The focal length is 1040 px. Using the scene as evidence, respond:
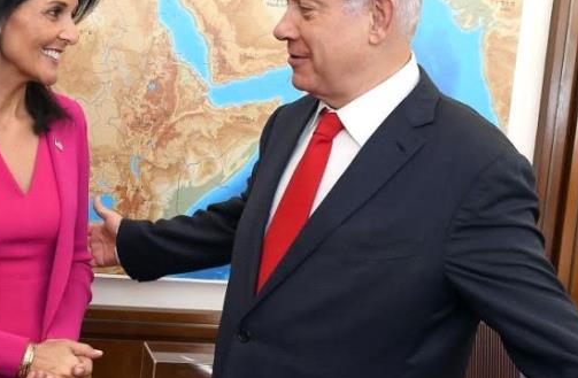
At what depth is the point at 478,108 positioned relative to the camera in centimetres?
340

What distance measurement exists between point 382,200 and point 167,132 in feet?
4.64

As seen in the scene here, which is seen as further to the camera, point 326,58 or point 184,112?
point 184,112

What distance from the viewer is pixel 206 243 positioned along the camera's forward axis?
98.7 inches

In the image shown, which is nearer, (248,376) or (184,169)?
(248,376)

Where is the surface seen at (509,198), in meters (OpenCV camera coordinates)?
(0.39, 0.02, 1.86)

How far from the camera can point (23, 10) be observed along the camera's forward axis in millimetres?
2290

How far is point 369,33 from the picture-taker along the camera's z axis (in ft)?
6.85

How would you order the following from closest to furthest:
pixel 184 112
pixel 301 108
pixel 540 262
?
pixel 540 262 < pixel 301 108 < pixel 184 112

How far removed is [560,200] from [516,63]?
0.47m

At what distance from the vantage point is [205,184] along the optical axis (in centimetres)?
326

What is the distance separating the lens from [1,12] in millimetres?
2262

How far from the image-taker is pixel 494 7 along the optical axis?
336 cm

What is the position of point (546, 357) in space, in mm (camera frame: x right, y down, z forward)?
(438, 287, 1762)

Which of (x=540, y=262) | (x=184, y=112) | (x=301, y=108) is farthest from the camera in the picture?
(x=184, y=112)

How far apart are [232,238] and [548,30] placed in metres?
1.50

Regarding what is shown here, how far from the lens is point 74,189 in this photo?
7.72 feet

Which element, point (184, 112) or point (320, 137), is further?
point (184, 112)

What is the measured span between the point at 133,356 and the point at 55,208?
3.58 ft

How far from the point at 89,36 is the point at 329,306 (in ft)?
5.01

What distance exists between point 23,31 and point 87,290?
0.62m

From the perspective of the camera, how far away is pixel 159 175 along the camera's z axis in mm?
3217

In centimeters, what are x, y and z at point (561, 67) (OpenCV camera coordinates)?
(88, -39, 338)
